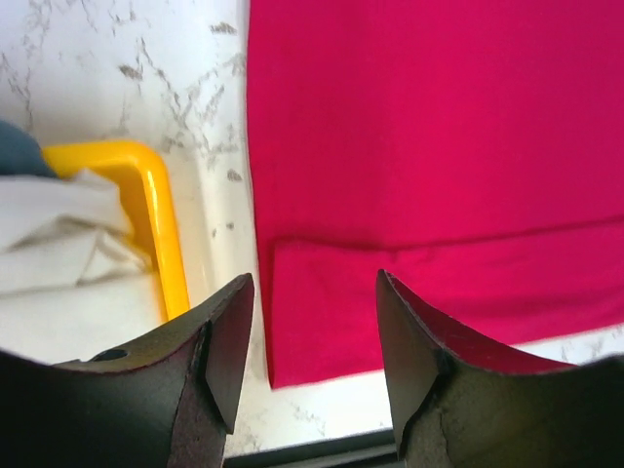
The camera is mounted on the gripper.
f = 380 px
the red cloth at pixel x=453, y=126 lateral position vs fingertips - 0.104 meters right
the red cloth depth - 0.283 meters
